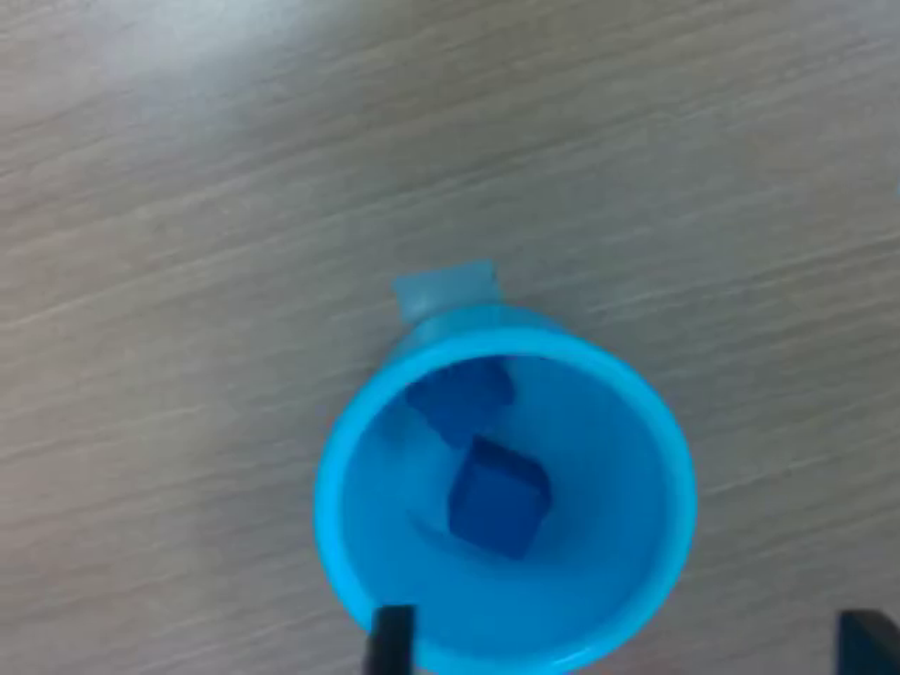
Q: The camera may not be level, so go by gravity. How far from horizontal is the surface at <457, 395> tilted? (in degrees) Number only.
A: 5
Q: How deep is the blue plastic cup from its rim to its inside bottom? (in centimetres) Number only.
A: 7
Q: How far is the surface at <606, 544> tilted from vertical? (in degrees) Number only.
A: 4
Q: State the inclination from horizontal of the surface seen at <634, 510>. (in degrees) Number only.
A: 86
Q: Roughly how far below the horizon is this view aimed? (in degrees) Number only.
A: 76
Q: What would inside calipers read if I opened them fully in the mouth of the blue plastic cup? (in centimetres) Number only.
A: 9
